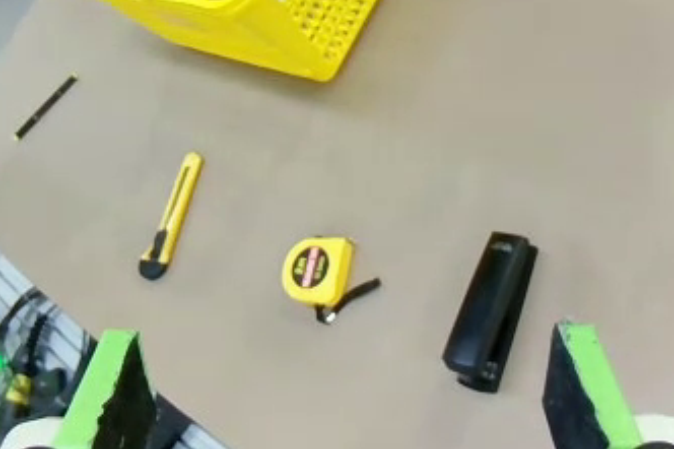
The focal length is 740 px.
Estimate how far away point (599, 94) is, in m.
0.603
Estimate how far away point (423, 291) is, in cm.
59.7
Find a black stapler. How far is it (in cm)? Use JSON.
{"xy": [476, 352], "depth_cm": 49.8}
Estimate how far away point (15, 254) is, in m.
0.886
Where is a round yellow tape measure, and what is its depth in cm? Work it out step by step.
Position in the image: (313, 277)
Endpoints: (300, 242), (346, 304)
Span in pixels = √((346 - 300)² + (304 - 242)²) = 77 px
True span ≈ 6.9 cm
Distance from the camera = focal length · true span / span in pixels = 740 · 6.9 / 77 = 66.3 cm
